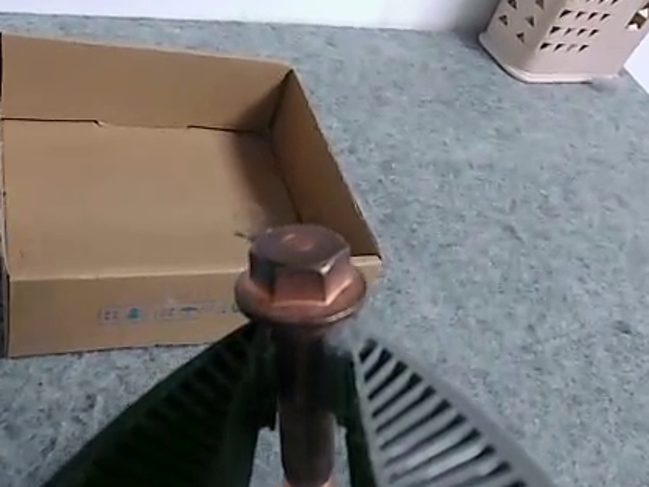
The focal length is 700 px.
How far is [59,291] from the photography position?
0.838ft

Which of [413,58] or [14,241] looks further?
[413,58]

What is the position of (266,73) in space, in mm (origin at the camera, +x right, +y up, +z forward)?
(-33, 96, 396)

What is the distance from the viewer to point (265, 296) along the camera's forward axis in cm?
11.6

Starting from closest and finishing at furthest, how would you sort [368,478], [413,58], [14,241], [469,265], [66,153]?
[368,478] → [14,241] → [66,153] → [469,265] → [413,58]

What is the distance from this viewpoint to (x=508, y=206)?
18.70 inches

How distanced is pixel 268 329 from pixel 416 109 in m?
0.43

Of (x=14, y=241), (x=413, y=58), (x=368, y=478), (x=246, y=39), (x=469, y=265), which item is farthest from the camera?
(x=413, y=58)

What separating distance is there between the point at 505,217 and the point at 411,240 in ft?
0.28

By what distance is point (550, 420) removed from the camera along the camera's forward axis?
35.4 centimetres

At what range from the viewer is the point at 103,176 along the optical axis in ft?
1.19

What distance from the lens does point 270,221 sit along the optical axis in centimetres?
38.2

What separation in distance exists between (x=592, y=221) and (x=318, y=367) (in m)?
0.42

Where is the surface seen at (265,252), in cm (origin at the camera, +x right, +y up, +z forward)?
(-1.0, -0.2, 11.7)

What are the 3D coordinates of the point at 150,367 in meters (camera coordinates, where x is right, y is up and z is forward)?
(-0.073, -0.052, 0.296)

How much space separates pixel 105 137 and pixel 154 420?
0.30 m

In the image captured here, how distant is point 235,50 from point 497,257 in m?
0.23

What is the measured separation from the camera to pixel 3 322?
0.29 meters

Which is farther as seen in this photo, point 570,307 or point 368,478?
point 570,307

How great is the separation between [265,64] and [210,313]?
6.39 inches

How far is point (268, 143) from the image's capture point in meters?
0.43

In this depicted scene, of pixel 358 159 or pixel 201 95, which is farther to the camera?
pixel 358 159

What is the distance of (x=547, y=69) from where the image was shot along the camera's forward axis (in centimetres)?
60.6
